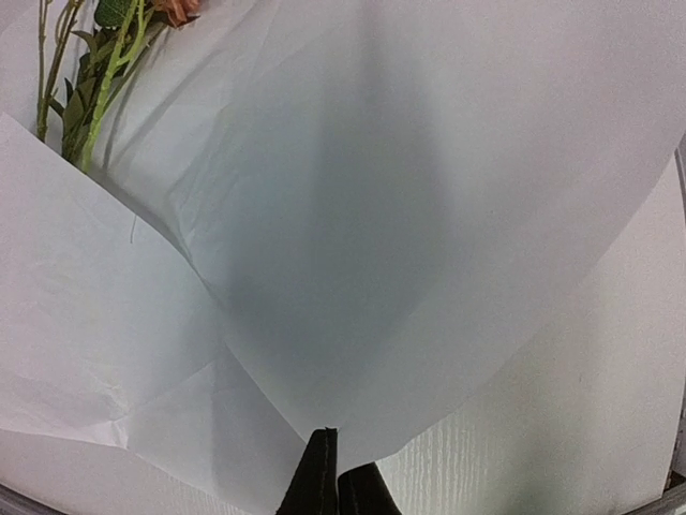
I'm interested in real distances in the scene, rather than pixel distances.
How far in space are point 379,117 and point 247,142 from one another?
79 millimetres

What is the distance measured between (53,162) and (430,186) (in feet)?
0.818

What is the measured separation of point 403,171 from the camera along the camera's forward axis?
199 mm

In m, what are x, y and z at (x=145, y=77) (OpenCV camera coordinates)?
(-0.132, -0.125, 0.213)

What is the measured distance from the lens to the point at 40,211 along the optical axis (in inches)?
7.80

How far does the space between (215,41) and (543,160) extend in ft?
0.745

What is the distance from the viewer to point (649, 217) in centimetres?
19.2

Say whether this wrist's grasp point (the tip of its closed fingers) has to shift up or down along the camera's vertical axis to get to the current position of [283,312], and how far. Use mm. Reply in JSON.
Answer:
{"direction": "up", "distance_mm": 21}

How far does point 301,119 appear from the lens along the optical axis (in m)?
0.207

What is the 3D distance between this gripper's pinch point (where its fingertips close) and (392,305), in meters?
0.106

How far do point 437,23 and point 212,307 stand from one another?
0.755ft

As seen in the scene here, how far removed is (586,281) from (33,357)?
375mm

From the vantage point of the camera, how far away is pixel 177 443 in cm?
19.4

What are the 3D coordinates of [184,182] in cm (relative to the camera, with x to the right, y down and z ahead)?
(-9.0, -4.5, 20.5)

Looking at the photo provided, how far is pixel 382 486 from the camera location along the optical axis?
0.231ft

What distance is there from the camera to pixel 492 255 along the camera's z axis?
193mm

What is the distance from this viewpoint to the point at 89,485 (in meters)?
0.193

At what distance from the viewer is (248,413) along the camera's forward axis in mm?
195

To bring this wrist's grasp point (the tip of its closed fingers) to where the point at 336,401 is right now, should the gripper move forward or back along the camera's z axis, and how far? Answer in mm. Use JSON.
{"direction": "forward", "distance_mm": 98}

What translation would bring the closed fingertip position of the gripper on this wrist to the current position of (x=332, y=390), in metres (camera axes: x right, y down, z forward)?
(-0.004, 0.021, 0.099)

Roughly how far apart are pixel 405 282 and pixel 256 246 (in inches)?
3.31

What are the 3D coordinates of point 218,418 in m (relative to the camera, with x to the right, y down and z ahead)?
(-0.068, 0.094, 0.195)
